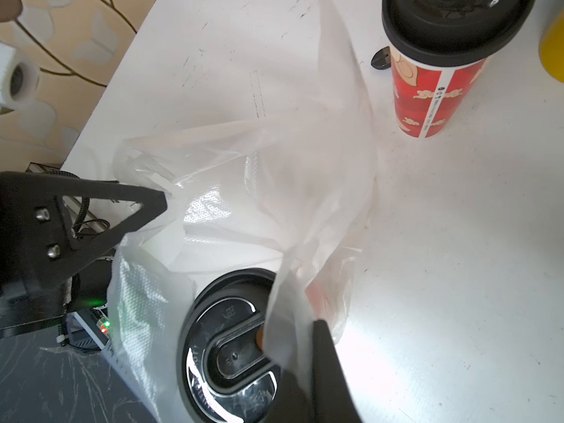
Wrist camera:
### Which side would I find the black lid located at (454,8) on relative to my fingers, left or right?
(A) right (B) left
(A) right

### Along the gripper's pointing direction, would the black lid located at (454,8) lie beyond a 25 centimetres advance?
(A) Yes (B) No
(B) No

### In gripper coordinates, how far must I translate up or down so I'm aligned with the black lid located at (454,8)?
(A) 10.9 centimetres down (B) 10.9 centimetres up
(B) 10.9 centimetres up

